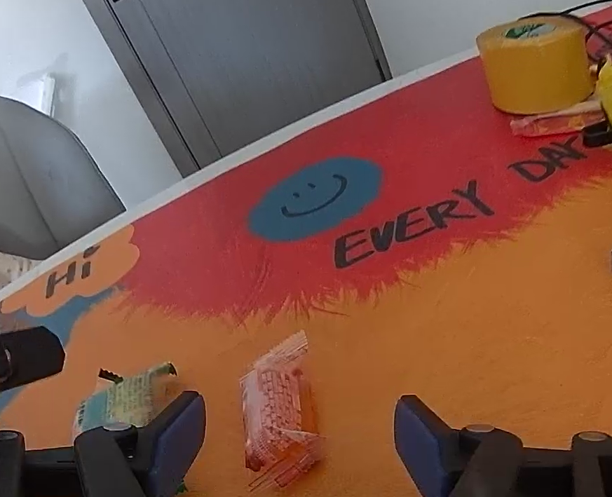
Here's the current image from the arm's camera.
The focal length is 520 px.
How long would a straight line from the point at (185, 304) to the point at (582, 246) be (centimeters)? 22.7 centimeters
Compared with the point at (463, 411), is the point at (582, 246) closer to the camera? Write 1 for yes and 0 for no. 0
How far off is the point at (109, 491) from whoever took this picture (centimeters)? 6.8 centimeters
